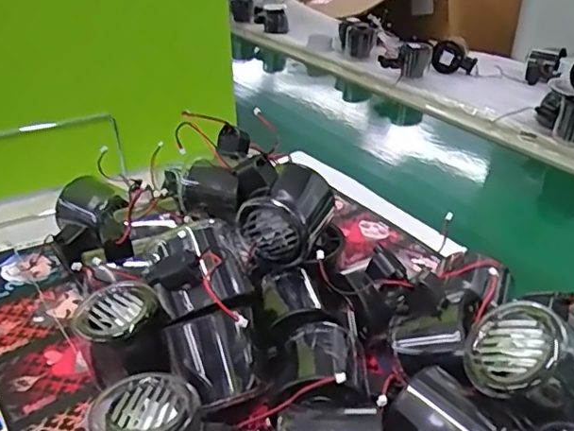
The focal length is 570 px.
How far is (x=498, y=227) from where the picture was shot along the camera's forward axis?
3.848 feet

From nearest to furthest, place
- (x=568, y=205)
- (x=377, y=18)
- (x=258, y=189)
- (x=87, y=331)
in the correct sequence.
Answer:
(x=87, y=331), (x=258, y=189), (x=568, y=205), (x=377, y=18)

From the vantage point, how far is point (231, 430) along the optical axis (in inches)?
12.38

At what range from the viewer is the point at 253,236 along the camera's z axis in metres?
0.397

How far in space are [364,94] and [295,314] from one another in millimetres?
827

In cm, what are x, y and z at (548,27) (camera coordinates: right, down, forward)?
(46.5, -33.2, 101.2)

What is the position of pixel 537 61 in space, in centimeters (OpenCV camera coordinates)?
(42.4, -26.0, 96.6)

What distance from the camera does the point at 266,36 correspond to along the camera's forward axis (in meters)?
1.253

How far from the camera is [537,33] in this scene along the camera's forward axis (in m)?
1.037

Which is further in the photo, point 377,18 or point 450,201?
point 450,201

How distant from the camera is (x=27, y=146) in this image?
0.633 meters

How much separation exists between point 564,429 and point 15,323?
0.379 metres

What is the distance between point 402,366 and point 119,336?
0.177 m

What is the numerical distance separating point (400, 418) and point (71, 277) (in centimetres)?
30.6

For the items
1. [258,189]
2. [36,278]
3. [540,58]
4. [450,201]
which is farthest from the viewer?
[450,201]

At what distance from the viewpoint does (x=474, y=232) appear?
4.018 ft

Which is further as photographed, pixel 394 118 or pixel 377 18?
pixel 377 18

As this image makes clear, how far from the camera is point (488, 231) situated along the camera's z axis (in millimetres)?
1195

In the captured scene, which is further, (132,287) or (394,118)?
(394,118)

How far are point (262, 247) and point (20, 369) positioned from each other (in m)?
0.187

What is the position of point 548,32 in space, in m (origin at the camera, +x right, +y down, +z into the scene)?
(0.465, -0.325, 1.016)

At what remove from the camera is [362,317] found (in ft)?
1.298

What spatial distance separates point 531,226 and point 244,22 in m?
0.773
